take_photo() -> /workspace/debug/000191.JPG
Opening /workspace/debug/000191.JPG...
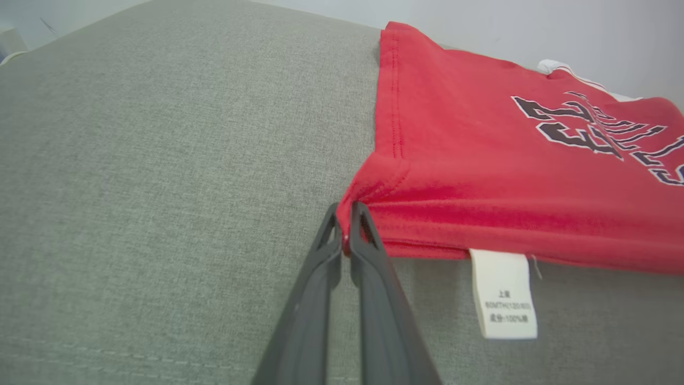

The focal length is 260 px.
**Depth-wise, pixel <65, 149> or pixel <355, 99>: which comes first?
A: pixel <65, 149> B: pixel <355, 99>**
A: pixel <65, 149>

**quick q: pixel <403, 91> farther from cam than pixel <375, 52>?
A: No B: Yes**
A: No

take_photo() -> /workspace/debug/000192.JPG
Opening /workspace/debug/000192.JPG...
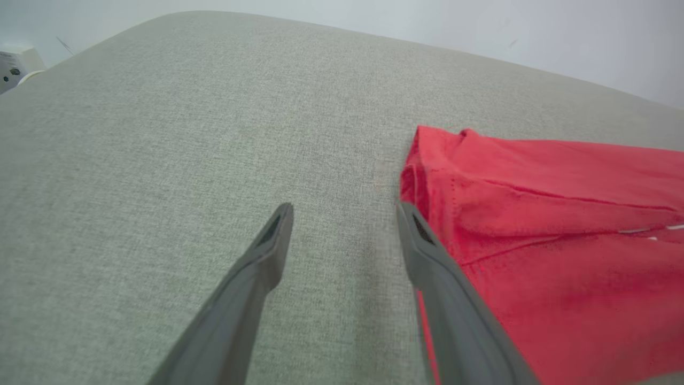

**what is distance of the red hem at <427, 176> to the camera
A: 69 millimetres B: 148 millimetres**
B: 148 millimetres

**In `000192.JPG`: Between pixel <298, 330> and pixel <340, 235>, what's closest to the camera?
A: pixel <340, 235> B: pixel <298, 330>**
B: pixel <298, 330>

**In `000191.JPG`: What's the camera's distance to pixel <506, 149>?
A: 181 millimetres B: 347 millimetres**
A: 181 millimetres

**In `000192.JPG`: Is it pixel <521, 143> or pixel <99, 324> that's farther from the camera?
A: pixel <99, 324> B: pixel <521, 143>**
B: pixel <521, 143>

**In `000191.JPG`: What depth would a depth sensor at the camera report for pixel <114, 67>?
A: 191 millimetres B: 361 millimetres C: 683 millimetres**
A: 191 millimetres

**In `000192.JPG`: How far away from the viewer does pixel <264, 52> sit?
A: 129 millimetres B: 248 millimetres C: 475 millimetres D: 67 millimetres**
B: 248 millimetres

